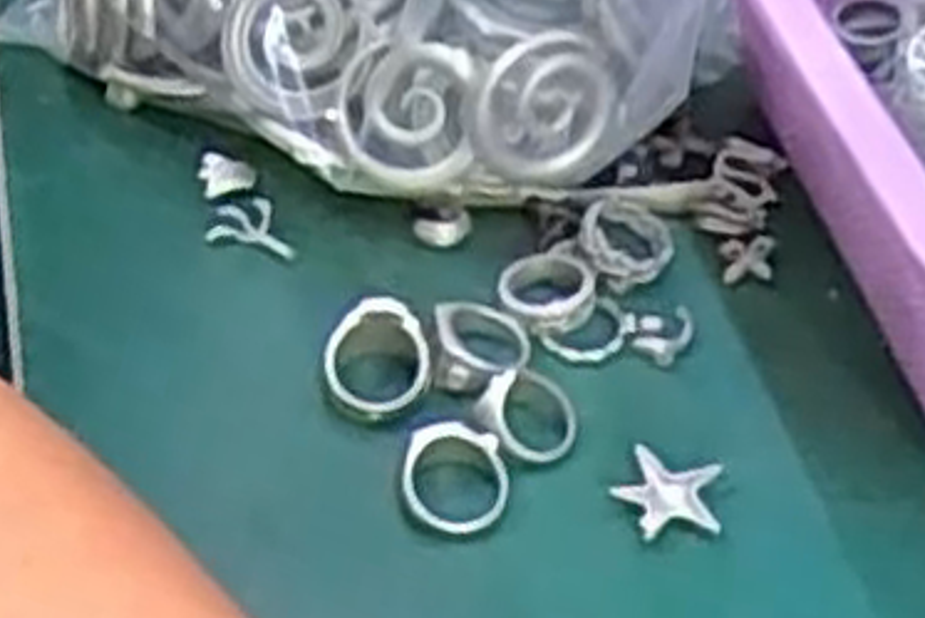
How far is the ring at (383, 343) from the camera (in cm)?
39.1
